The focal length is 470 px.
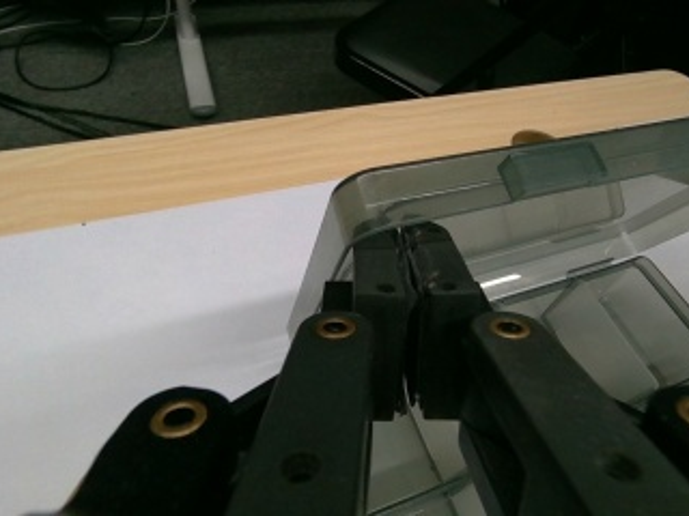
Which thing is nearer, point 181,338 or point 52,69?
point 181,338

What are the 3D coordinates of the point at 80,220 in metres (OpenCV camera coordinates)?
(-0.167, -0.024, 0.304)

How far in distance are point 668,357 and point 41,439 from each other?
29.9cm

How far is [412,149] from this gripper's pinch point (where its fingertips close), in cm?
28.3

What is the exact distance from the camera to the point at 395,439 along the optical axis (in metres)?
0.219

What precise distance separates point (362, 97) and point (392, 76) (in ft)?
2.168

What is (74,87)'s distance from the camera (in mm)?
1317

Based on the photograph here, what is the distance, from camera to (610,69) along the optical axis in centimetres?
128.1

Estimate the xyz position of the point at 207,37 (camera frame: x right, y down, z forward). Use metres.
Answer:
(-0.441, -0.716, 1.530)

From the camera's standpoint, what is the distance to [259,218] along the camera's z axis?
0.291m

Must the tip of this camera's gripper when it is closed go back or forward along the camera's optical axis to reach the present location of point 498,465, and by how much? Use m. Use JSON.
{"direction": "back", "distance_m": 0.045}

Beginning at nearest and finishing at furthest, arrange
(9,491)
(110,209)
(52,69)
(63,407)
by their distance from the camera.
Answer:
(9,491) → (63,407) → (110,209) → (52,69)

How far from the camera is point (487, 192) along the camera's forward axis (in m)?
0.092

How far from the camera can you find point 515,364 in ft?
0.204

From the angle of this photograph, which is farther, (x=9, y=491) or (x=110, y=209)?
(x=110, y=209)

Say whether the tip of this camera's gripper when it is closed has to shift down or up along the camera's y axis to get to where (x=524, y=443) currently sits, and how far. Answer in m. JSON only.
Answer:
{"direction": "down", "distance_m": 0.020}

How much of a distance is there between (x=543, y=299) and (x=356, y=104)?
4.189 feet

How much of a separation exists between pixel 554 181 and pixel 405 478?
16.3 centimetres

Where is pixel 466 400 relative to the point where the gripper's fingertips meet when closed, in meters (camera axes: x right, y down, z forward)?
(0.005, 0.022, -0.033)

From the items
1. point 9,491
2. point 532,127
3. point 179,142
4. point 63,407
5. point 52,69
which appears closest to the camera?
point 9,491

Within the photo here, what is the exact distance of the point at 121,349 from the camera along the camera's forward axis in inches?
9.21

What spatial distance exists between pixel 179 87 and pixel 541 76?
1000 mm

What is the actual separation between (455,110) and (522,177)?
345 millimetres

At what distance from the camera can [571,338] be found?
0.241 metres

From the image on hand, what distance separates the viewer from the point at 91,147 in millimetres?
342

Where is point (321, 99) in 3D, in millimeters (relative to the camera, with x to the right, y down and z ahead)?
(-66, -475, 1407)

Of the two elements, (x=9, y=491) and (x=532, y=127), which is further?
(x=532, y=127)
